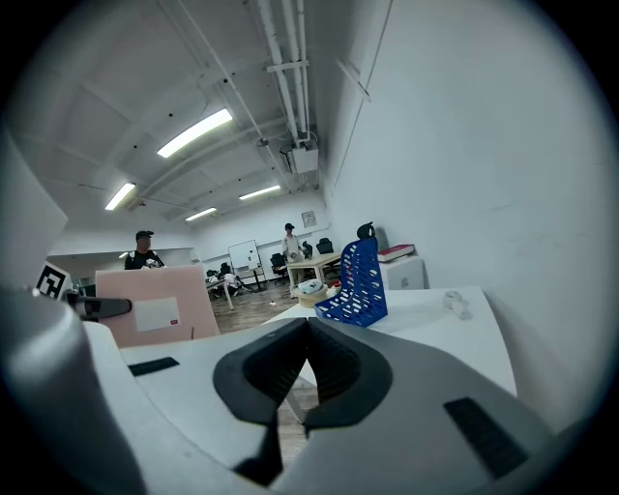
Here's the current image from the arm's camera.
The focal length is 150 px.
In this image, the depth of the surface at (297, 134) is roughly 2.1 meters.
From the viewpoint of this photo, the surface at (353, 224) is 2.4 meters away.
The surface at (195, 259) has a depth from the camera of 5.5 meters.
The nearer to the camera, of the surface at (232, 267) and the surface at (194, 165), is the surface at (194, 165).
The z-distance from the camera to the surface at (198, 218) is 5.3 meters.
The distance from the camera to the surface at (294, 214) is 5.5 meters.
